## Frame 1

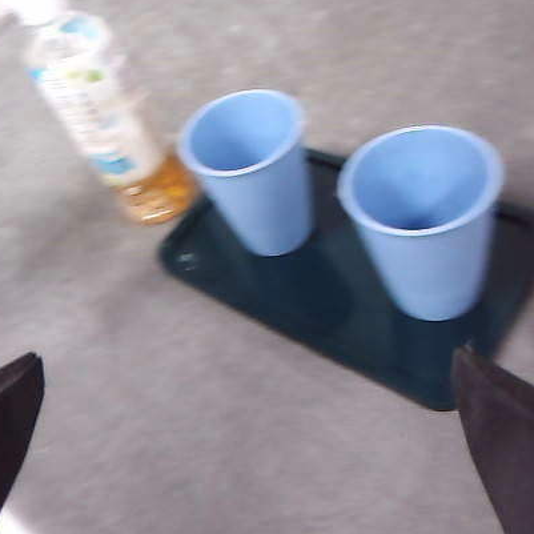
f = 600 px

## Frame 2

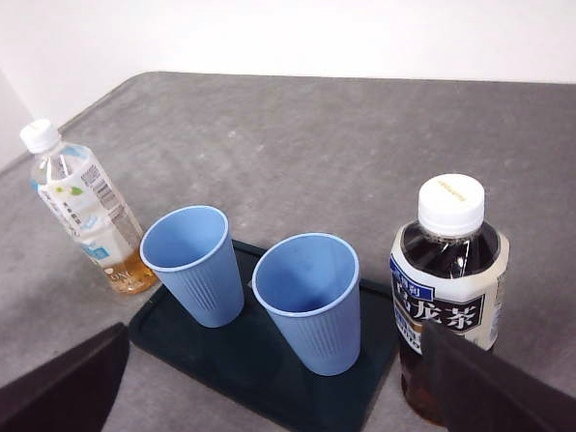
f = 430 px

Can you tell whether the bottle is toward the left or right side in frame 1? left
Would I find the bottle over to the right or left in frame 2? left
